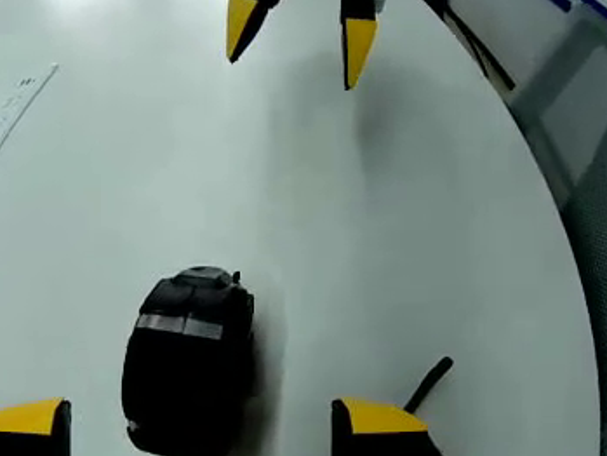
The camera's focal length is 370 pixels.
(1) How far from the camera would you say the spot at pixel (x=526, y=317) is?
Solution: 234 mm
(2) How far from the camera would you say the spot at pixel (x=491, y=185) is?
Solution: 305 mm
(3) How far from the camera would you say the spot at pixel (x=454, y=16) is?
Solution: 2530 mm
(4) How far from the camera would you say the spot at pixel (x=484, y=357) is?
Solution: 214 mm
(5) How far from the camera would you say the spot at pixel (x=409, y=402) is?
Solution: 190 mm
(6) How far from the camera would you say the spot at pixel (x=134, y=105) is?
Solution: 323 mm
